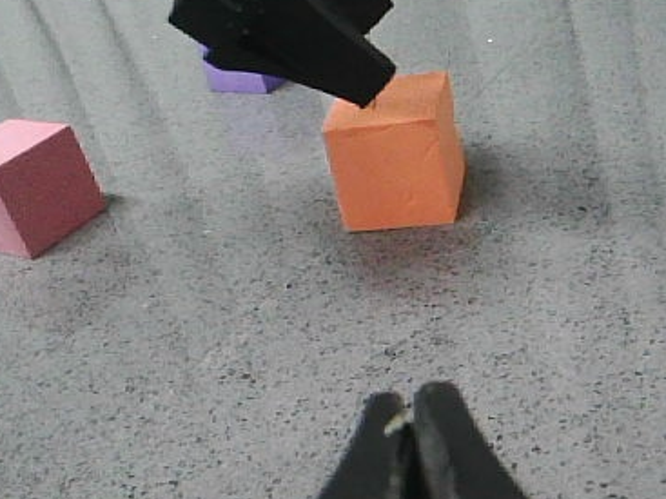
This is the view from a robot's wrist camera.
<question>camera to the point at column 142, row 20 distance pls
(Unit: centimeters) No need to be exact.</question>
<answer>93 cm</answer>
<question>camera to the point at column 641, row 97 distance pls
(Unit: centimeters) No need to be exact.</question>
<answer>51 cm</answer>
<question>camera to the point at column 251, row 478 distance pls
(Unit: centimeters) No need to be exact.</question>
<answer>33 cm</answer>
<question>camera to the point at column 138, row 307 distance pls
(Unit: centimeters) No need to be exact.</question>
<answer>45 cm</answer>
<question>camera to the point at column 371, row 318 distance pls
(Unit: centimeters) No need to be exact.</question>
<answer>39 cm</answer>
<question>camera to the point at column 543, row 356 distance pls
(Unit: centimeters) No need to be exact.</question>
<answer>34 cm</answer>
